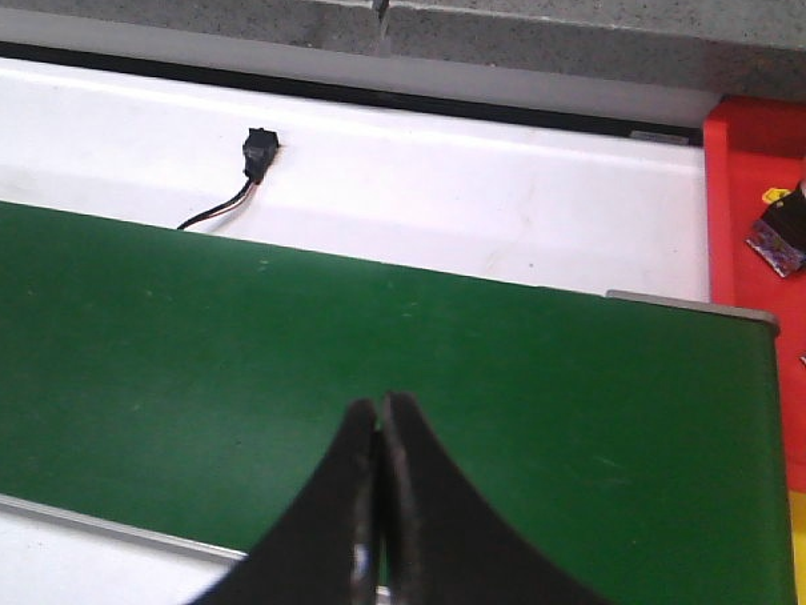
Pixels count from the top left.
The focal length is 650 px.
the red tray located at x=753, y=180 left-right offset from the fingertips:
24 centimeters right.
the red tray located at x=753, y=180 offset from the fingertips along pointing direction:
33 centimeters.
